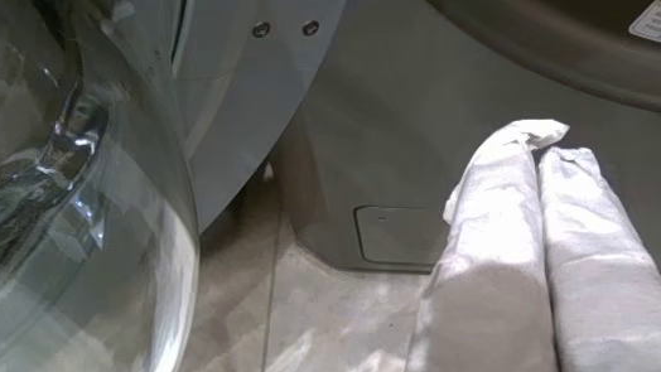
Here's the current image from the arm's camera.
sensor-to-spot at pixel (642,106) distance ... 49 centimetres.
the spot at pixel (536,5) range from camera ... 46 centimetres.
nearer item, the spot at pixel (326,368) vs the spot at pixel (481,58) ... The spot at pixel (481,58).
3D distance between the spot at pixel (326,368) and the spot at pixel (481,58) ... 38 centimetres.
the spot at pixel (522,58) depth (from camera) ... 46 centimetres.
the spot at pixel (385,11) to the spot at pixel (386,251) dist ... 32 centimetres.
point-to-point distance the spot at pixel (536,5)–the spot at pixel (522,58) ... 3 centimetres.
